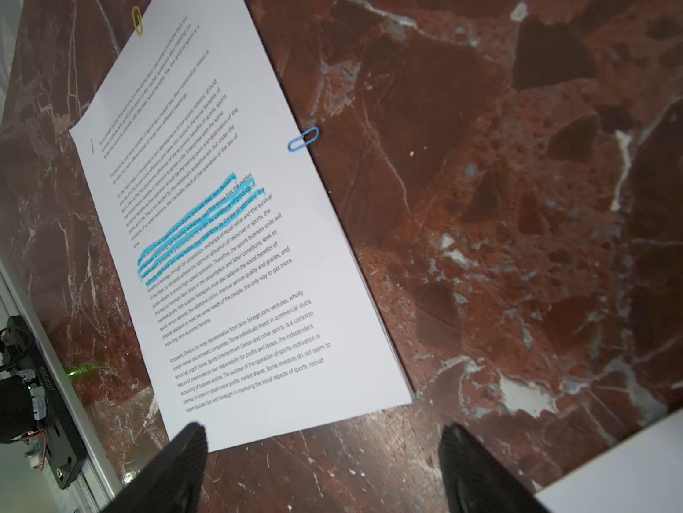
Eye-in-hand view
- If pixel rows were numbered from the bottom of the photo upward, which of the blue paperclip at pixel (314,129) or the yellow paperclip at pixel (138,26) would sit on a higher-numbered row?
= the yellow paperclip
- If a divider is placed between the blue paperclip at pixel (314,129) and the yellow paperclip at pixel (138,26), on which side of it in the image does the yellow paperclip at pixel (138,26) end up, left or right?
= left
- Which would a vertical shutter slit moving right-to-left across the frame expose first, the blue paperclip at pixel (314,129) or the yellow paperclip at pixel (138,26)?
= the blue paperclip
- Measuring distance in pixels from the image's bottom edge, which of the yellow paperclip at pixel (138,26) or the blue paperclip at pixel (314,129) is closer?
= the blue paperclip
